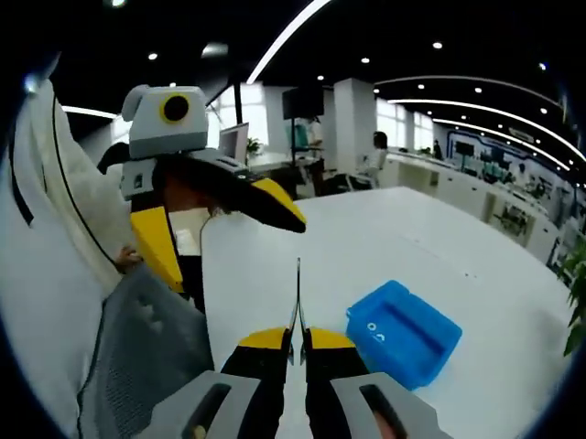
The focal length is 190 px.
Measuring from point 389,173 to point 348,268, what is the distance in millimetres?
3088

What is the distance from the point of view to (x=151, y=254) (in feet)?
0.27

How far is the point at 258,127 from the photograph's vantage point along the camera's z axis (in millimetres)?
3824

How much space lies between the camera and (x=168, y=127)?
11.5cm

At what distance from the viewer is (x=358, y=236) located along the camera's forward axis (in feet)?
1.80

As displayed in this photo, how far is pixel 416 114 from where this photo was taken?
169.06 inches

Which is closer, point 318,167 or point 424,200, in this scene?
point 424,200

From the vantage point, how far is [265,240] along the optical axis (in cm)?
55.3

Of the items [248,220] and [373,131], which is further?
[373,131]

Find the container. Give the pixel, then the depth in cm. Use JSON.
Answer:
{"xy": [404, 329], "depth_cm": 26.4}

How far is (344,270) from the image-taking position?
1.383 ft

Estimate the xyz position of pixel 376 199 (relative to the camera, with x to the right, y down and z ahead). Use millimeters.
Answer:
(381, -166, 834)

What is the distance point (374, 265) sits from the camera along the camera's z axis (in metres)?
0.43

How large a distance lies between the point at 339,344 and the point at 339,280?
0.32 m

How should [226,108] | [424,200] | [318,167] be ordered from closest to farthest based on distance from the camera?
[424,200] < [318,167] < [226,108]

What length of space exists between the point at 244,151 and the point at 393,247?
0.64m

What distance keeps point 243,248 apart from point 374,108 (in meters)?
4.46

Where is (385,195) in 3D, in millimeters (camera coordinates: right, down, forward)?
(465, -206, 897)
